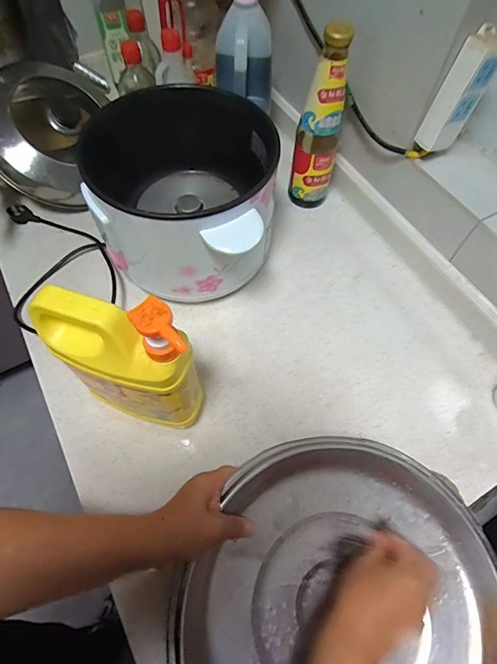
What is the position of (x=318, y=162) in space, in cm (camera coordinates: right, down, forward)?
(11.2, -27.1, 62.0)

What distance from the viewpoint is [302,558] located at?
0.415 metres

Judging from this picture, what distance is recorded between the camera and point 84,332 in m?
0.356

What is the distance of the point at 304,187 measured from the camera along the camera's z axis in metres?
0.658

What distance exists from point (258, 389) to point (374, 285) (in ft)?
0.871

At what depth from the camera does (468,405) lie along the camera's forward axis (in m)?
0.535

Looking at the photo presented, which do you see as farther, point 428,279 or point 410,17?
point 428,279

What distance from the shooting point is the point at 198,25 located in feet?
2.237

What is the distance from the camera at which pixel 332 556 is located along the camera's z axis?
1.370 feet

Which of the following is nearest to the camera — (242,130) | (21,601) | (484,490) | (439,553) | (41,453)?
(21,601)

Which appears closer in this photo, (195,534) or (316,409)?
(195,534)

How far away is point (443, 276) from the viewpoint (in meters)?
0.596

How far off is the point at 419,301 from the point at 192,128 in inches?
17.05

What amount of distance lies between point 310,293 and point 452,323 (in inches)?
8.70

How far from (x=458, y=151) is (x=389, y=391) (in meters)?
0.375

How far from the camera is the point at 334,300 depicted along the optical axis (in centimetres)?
61.3

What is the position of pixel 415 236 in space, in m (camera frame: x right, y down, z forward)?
(0.265, -0.151, 0.613)

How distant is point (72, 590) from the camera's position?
327 millimetres

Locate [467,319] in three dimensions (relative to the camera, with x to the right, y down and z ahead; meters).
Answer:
(0.333, -0.019, 0.586)

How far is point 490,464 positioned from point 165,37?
2.442 feet

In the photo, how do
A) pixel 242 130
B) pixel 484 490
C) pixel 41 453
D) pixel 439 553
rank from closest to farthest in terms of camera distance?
pixel 439 553, pixel 484 490, pixel 242 130, pixel 41 453

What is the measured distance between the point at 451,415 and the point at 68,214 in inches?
27.13
